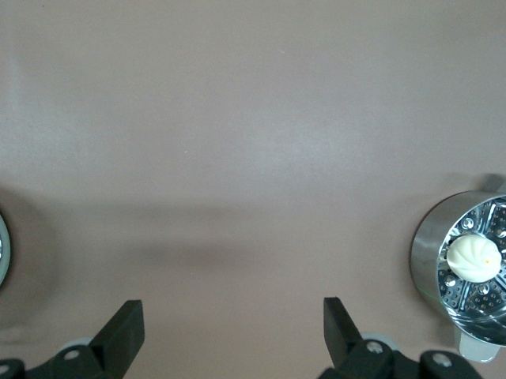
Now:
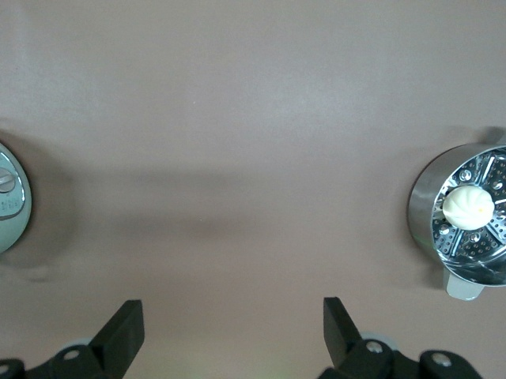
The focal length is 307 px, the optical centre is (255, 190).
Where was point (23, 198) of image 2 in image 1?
[1, 251]
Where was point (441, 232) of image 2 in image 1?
[447, 284]
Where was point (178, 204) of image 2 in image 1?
[167, 256]
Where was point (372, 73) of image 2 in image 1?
[366, 122]
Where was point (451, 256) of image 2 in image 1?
[460, 310]
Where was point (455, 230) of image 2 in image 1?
[462, 281]
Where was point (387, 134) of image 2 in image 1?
[384, 182]
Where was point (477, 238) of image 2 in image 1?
[486, 290]
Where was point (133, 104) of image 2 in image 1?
[123, 154]
